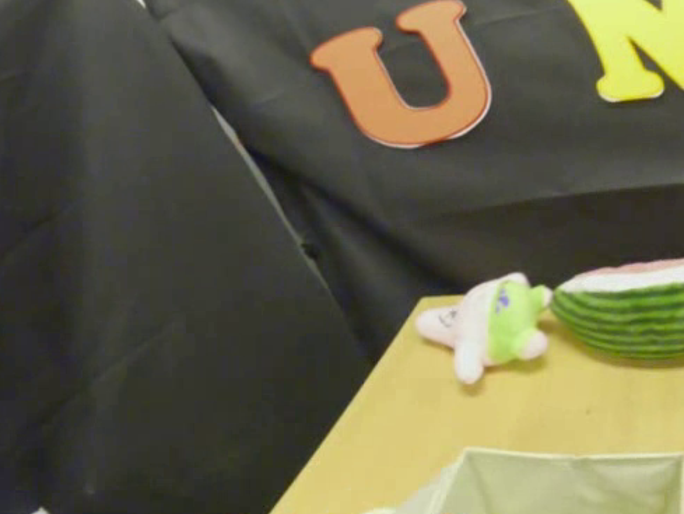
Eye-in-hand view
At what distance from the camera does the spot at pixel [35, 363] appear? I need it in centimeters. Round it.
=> 66 cm.
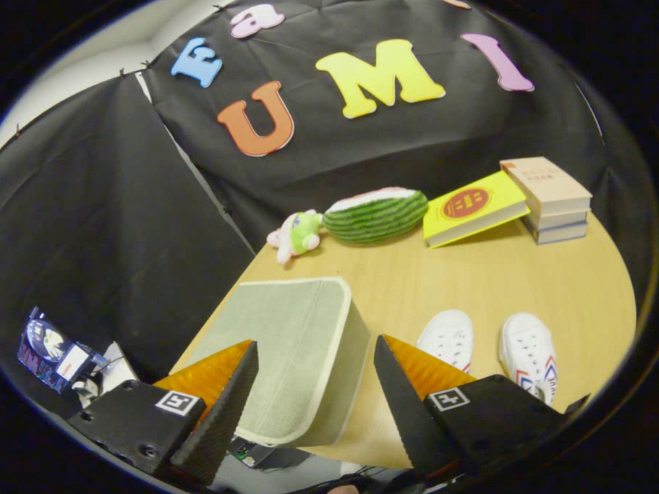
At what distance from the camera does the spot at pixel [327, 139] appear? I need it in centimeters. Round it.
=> 71 cm.
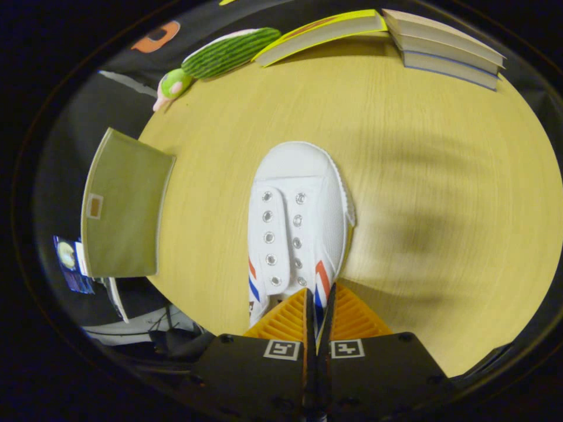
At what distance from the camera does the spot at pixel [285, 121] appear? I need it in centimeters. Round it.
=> 23 cm.
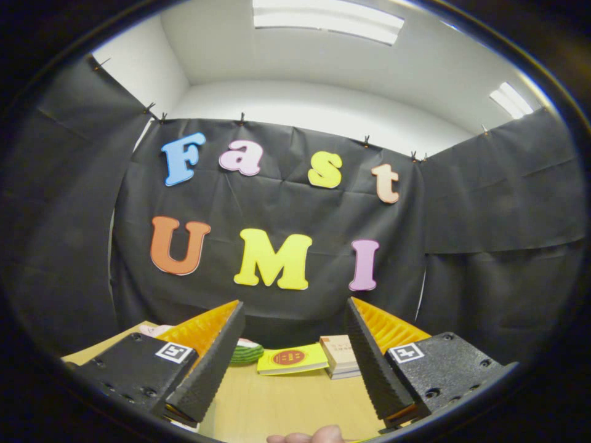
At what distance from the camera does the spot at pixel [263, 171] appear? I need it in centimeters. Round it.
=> 100 cm.
